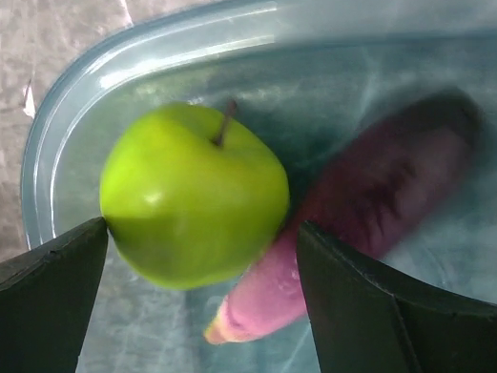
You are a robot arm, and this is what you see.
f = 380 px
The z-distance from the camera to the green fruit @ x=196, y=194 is 13 cm.
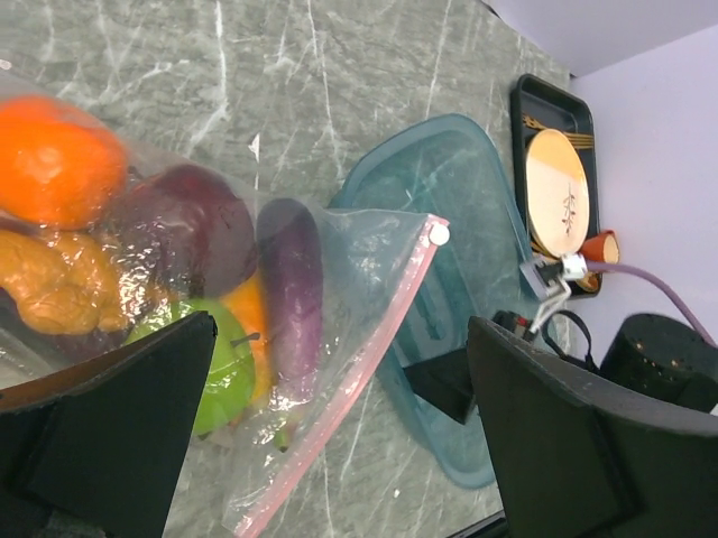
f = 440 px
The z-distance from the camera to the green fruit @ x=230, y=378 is 25 cm.
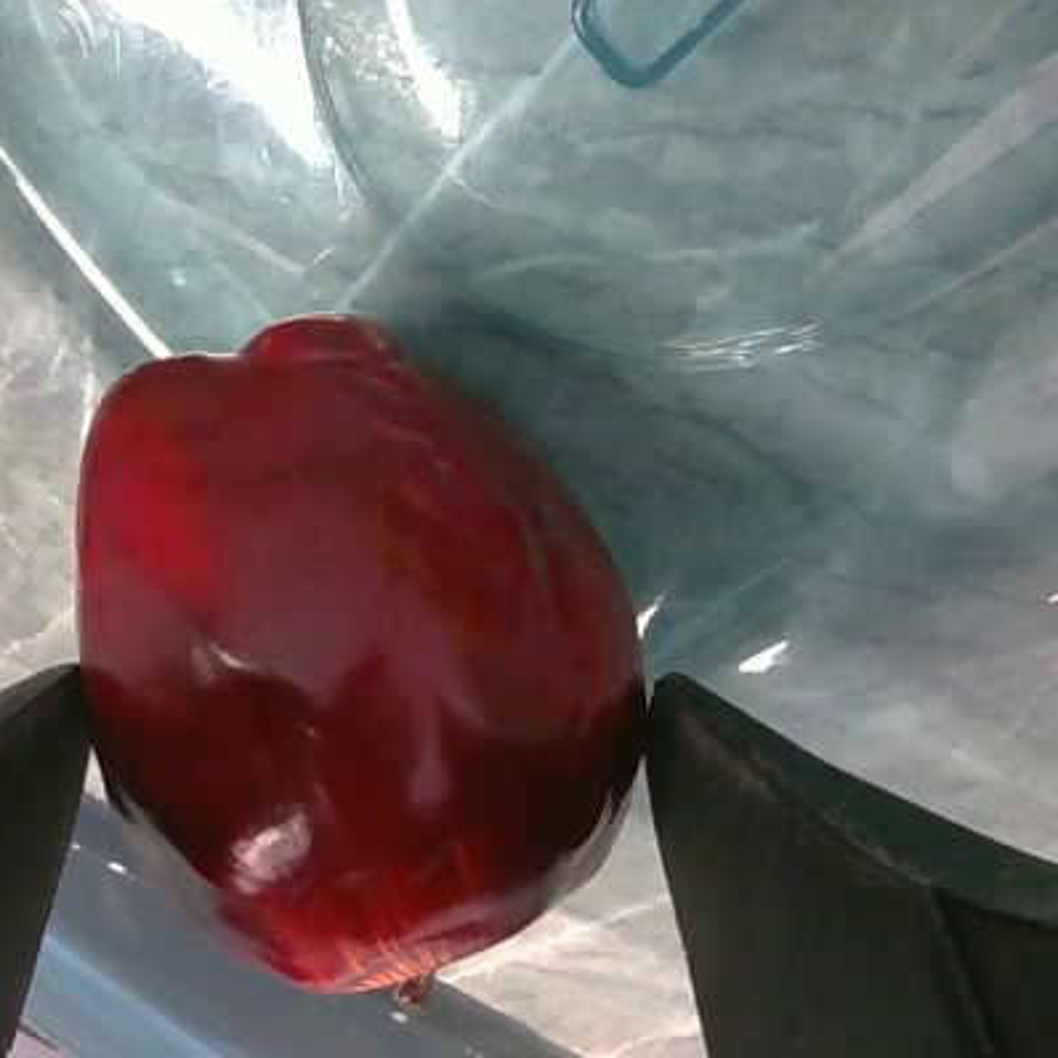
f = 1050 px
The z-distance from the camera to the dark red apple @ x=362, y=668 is 11 cm.
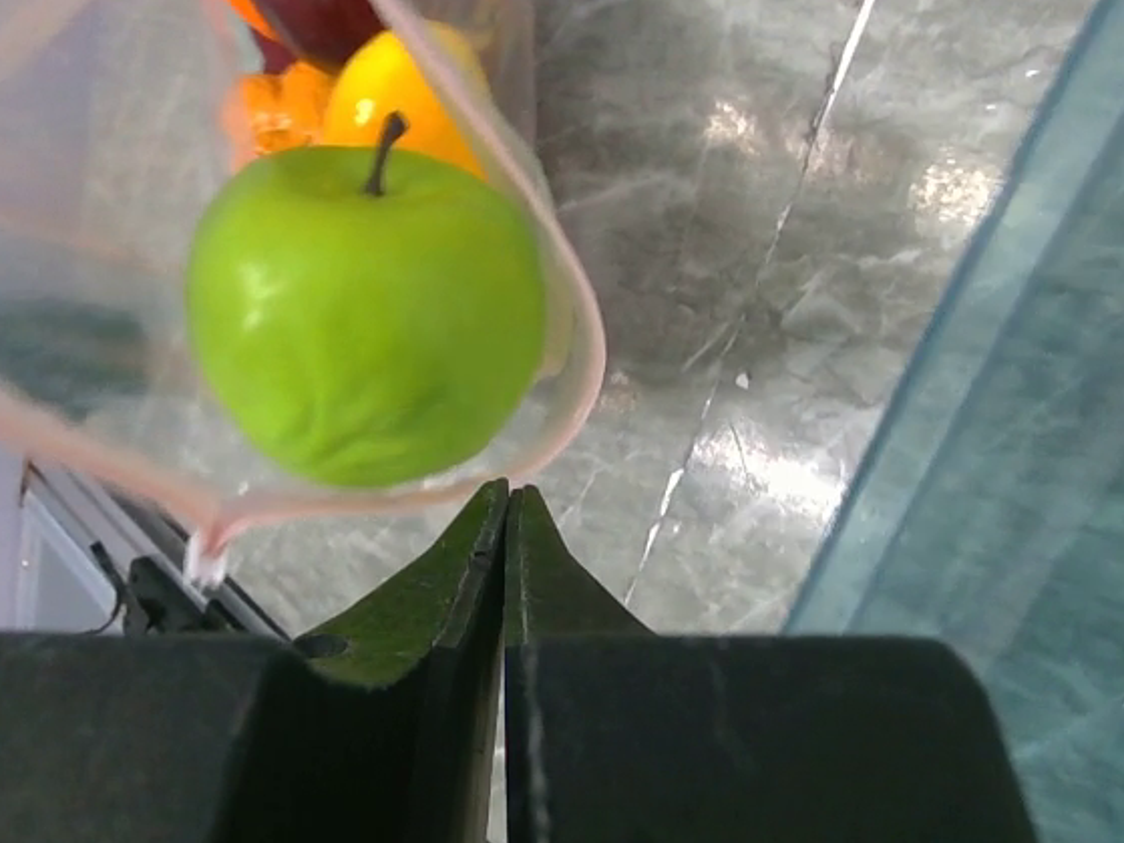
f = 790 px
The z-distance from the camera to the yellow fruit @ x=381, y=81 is 22 cm.
